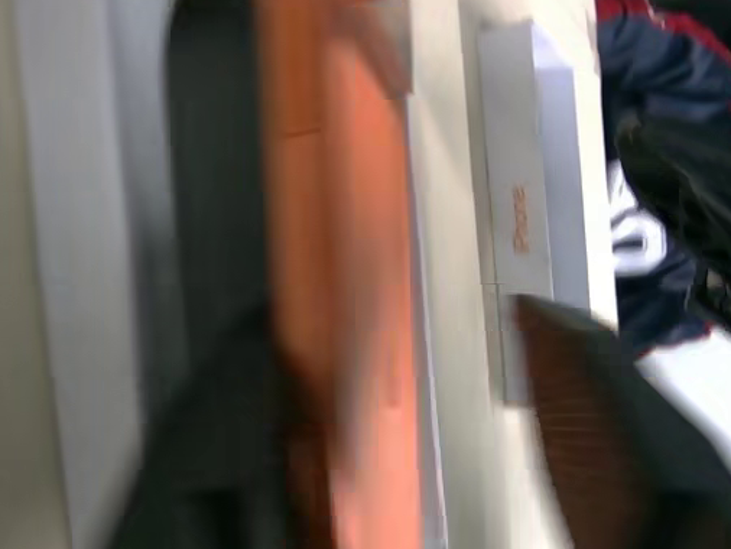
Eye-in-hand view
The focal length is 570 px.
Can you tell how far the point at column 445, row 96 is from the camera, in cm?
Approximately 24.9 centimeters
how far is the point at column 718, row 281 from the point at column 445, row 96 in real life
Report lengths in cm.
Approximately 13.2 centimeters
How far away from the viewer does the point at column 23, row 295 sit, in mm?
Approximately 79 millimeters
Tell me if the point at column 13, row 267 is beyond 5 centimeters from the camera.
Yes
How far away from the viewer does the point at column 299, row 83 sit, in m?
Approximately 0.076 meters
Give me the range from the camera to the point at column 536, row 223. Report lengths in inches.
Approximately 11.2 inches
